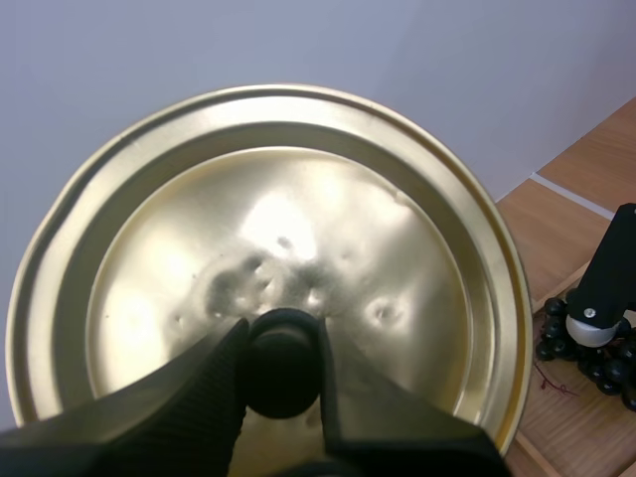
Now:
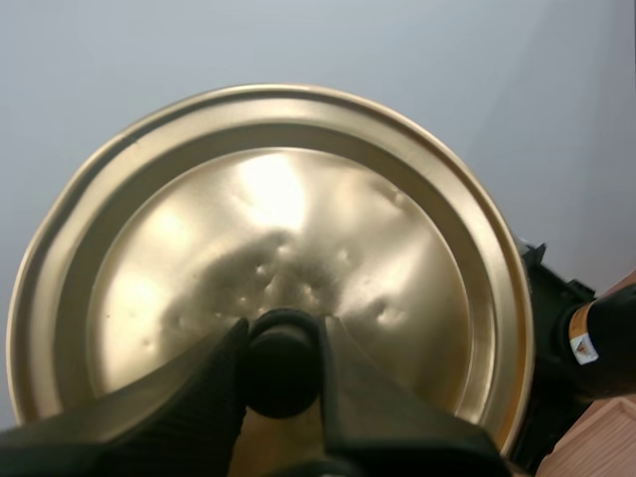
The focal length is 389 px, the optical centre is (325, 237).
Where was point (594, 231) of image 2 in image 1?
[622, 31]
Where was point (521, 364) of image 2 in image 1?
moved
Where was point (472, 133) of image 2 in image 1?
out of view
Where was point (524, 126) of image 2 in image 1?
out of view
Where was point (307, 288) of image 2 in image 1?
moved
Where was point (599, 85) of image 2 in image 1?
out of view
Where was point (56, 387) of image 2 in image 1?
moved
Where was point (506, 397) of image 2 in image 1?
moved
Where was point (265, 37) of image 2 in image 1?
out of view
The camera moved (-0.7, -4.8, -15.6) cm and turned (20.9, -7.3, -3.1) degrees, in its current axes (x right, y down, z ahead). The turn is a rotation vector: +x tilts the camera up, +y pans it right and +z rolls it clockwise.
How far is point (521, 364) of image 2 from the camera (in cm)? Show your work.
Match in image 1: it moved, so can't triangulate
Depth ≈ 13.6 cm
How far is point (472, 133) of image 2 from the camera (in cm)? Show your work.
Match in image 1: out of view, so can't triangulate
Depth ≈ 49.6 cm
